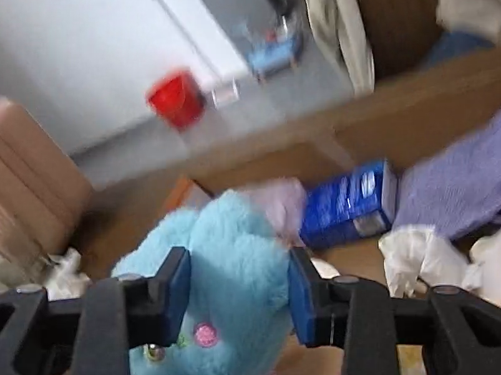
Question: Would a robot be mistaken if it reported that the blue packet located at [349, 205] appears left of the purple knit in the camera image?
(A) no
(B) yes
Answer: A

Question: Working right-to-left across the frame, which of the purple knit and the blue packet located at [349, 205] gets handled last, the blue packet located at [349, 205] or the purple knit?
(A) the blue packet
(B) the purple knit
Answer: A

